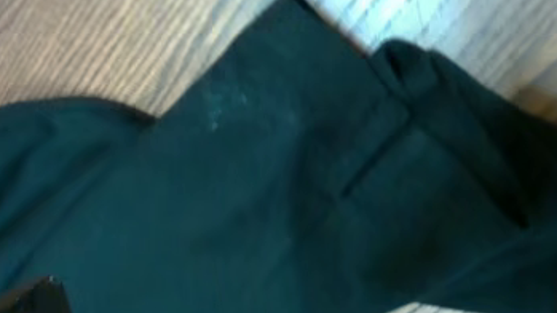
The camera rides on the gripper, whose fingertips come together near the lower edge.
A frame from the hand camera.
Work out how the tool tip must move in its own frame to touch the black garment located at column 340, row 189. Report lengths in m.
Measured from the fingertips in gripper coordinates, the black garment located at column 340, row 189 lies 0.013 m right, 0.052 m down and 0.120 m forward.

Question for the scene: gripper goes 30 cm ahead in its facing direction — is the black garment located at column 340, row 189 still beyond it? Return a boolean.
false

